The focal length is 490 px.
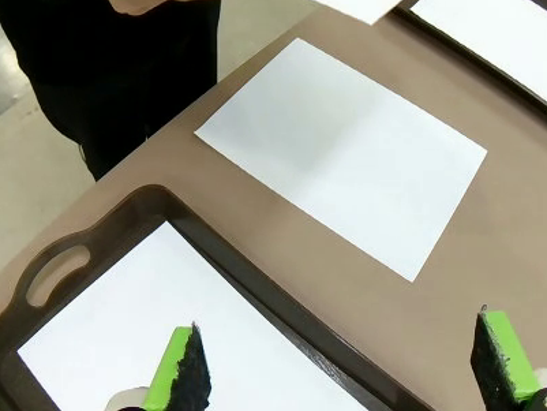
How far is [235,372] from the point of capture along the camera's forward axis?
17.66 inches

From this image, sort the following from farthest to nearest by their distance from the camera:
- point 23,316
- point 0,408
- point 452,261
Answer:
point 452,261 > point 23,316 > point 0,408

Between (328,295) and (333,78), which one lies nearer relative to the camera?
(328,295)

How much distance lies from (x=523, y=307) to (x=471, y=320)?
6.8cm

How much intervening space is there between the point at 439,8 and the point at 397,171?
0.310m

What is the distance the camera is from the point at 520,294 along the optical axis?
1.633 ft

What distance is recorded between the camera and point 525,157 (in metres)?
0.580

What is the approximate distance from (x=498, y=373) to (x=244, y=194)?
44.2cm

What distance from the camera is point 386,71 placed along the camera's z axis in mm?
627

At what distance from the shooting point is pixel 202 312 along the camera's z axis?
1.551 feet

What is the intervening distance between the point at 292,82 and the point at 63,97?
1.173ft

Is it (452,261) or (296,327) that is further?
(452,261)

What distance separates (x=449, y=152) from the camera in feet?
1.887

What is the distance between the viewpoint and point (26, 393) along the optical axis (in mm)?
423

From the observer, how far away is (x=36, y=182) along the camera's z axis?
1.536m

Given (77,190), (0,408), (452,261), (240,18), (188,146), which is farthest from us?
(240,18)

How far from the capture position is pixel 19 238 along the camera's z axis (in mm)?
1447

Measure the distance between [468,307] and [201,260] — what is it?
0.936 ft

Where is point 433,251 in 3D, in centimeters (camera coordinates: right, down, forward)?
(17.3, 5.2, 51.7)

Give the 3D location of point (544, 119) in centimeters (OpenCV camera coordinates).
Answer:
(38.0, -11.7, 61.0)

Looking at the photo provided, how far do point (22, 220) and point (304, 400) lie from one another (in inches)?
52.87

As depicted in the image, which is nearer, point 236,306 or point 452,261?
point 236,306

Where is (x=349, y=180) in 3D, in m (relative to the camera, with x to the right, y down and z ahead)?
(0.086, -0.027, 0.550)
